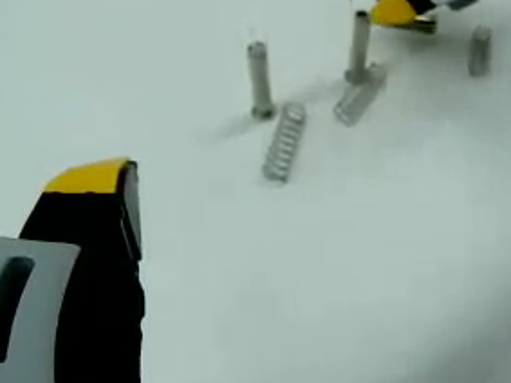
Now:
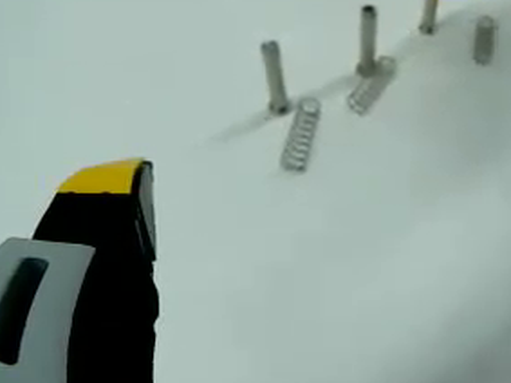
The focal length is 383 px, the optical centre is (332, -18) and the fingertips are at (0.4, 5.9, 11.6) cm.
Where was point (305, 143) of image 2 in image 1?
[289, 151]
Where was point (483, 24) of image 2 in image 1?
[478, 35]
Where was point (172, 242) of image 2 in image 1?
[153, 245]
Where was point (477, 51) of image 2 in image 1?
[472, 63]
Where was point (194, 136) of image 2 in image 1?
[177, 136]
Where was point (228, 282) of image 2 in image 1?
[209, 291]
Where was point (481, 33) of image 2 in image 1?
[476, 44]
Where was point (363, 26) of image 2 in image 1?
[355, 31]
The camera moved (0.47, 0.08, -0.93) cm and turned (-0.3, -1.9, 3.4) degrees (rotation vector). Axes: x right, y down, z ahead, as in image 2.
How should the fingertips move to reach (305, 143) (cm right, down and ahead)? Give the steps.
In image 1: (289, 151)
Lens distortion: too large to triangulate
Estimated depth ≈ 23.7 cm
Right of the camera ≈ -1.8 cm
Down from the camera ≈ 10.7 cm
Offset = (right, down, depth) - fingertips = (-1.8, 10.7, 23.7) - (0.4, 5.9, 11.6) = (-2.2, 4.8, 12.1) cm
Between the fingers? no
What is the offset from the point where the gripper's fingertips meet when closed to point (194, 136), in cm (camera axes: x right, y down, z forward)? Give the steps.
In image 1: (177, 136)
Lens distortion: too large to triangulate
Estimated depth ≈ 24.0 cm
Right of the camera ≈ -9.7 cm
Down from the camera ≈ 10.8 cm
Offset = (right, down, depth) - fingertips = (-9.7, 10.8, 24.0) - (0.4, 5.9, 11.6) = (-10.1, 4.9, 12.4) cm
Between the fingers? no
